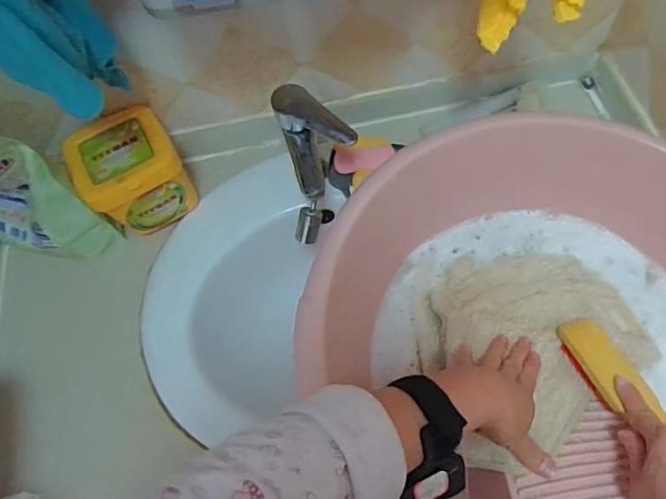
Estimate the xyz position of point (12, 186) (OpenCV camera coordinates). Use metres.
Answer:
(-0.365, -0.073, 0.648)

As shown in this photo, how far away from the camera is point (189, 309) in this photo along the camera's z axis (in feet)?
2.211

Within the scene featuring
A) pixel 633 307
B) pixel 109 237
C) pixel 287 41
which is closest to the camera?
pixel 633 307

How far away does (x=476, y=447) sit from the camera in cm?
45.1

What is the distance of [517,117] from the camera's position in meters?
0.527

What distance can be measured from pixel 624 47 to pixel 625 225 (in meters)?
0.271

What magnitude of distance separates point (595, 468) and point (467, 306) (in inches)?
7.94

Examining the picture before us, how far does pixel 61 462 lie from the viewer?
695 mm

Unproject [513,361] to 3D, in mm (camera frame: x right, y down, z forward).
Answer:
(181, 112, 484)

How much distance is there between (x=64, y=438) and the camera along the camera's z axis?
0.708 meters

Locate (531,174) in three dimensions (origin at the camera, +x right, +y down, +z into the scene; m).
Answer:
(0.238, -0.089, 0.580)

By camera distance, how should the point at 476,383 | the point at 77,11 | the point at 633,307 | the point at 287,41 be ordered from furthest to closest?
1. the point at 287,41
2. the point at 633,307
3. the point at 77,11
4. the point at 476,383

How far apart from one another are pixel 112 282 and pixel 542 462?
60.2 centimetres

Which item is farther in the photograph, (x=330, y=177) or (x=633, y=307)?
(x=330, y=177)

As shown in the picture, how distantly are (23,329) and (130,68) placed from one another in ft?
1.167

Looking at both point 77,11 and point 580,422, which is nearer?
point 580,422

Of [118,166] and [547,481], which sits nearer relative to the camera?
[547,481]

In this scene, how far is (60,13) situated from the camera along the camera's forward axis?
0.469m

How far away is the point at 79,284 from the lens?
28.69 inches

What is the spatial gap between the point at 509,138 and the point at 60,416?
66.4 cm

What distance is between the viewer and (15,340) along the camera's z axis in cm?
69.5

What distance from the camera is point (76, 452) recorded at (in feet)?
2.323

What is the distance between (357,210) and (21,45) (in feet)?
0.996
